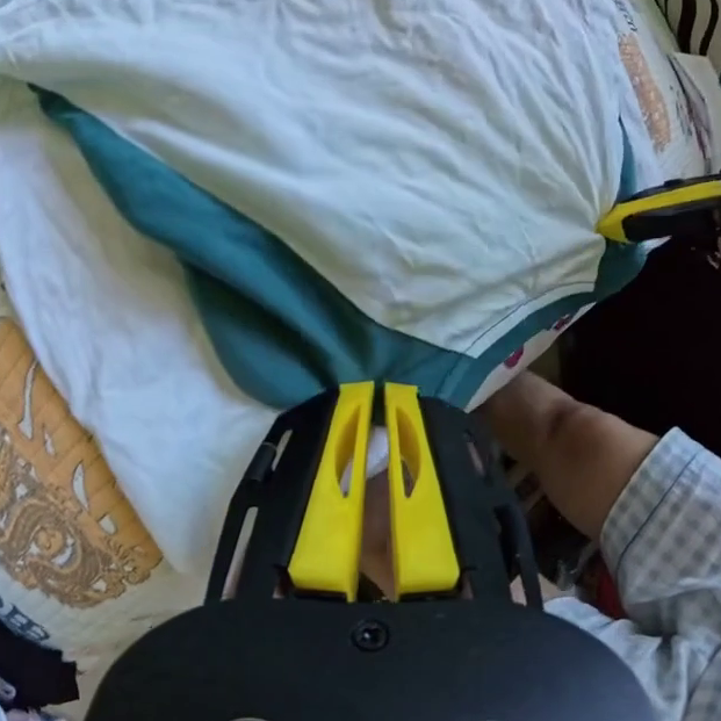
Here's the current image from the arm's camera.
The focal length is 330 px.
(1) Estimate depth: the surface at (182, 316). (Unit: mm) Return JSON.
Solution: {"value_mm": 126}
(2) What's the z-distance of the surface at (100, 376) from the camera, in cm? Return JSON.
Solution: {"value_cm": 11.4}
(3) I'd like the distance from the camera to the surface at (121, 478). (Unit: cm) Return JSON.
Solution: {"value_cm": 12.1}
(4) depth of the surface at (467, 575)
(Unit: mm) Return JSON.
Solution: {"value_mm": 56}
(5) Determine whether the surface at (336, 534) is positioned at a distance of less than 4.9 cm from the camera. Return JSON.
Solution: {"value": false}
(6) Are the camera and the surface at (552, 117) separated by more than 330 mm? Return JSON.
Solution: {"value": false}
